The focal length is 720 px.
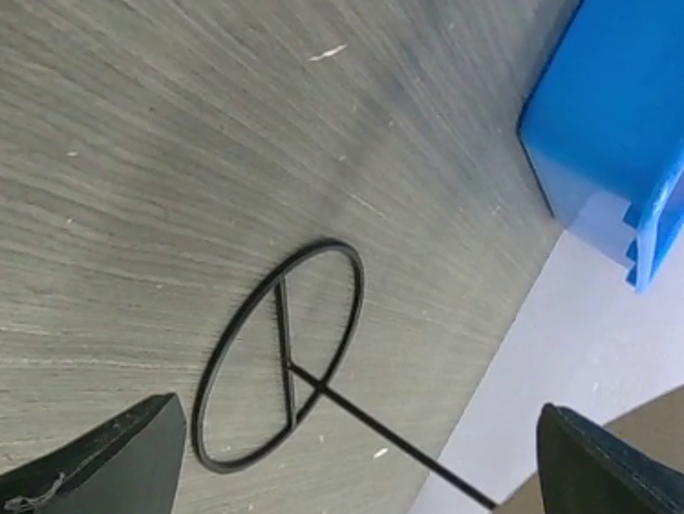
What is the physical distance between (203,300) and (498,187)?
349mm

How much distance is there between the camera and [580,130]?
20.65 inches

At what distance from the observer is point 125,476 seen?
0.366 feet

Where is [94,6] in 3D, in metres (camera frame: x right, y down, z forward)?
(-0.067, -0.068, 0.204)

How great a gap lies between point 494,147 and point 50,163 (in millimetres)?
385

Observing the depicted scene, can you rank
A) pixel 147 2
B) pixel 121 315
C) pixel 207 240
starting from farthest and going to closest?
pixel 207 240 → pixel 121 315 → pixel 147 2

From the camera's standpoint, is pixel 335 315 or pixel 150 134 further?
pixel 335 315

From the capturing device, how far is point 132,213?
0.25m

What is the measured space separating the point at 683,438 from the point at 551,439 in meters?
0.14

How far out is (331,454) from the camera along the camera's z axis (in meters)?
0.54

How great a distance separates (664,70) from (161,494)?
478 millimetres

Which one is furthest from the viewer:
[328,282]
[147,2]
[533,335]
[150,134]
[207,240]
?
[533,335]

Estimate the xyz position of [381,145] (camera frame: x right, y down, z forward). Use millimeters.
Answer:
(21, -58, 383)

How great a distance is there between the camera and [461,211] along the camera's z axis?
1.777 ft

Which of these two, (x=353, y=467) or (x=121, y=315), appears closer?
(x=121, y=315)

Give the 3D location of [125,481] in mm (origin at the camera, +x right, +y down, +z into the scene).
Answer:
(-34, 36, 111)

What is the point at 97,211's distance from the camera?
0.24 meters

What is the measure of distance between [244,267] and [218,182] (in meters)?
0.05

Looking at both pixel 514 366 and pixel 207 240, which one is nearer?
pixel 207 240

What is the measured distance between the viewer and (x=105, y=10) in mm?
207

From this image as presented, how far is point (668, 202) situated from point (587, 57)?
0.36 metres

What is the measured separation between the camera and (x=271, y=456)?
0.45 m

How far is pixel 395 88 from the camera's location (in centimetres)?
36.9
